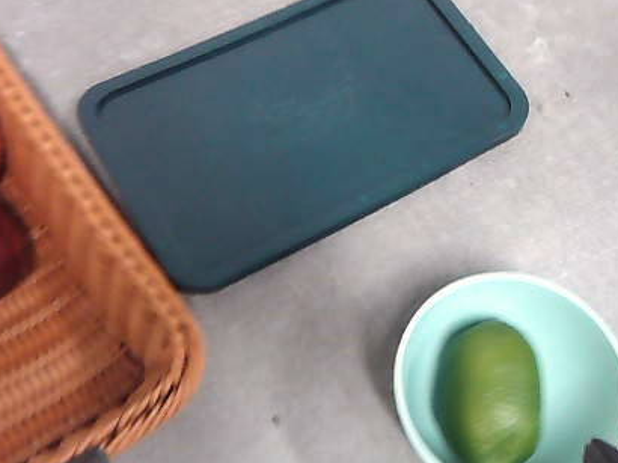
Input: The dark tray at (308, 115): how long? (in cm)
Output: 26.7 centimeters
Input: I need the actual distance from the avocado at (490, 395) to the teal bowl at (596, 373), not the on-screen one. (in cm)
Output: 6.1 centimeters
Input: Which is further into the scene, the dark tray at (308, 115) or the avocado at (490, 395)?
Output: the dark tray
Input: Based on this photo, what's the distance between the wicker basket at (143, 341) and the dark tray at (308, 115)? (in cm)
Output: 18.7 centimeters
